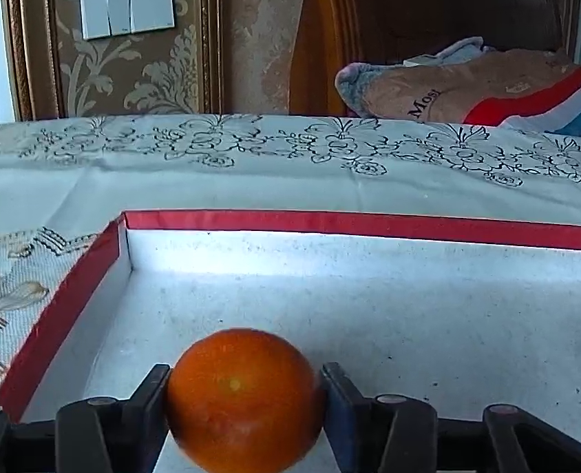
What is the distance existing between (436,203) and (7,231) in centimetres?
29.4

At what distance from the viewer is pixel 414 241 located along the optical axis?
26.0 centimetres

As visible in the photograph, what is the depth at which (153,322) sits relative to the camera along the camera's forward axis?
22.8 cm

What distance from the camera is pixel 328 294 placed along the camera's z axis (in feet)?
0.827

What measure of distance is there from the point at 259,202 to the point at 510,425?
0.888 feet

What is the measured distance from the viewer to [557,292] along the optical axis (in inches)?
10.20

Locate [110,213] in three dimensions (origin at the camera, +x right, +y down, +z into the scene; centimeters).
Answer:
(-11.7, -1.6, 32.4)

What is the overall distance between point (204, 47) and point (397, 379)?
0.855 metres

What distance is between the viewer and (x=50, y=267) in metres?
0.267

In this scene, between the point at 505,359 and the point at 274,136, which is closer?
the point at 505,359

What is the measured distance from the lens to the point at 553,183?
1.344 feet

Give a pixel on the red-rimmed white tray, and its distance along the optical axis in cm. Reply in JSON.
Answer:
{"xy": [389, 222], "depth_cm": 26.0}

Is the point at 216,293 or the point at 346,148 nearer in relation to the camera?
the point at 216,293

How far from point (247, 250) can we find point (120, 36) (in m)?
0.688

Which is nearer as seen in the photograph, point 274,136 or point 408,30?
point 274,136

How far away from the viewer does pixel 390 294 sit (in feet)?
0.832

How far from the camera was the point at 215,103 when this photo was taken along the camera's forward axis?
992 millimetres

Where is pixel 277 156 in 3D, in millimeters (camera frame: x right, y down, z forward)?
(-11, -66, 423)

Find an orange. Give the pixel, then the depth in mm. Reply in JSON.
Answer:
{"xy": [244, 401], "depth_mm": 123}
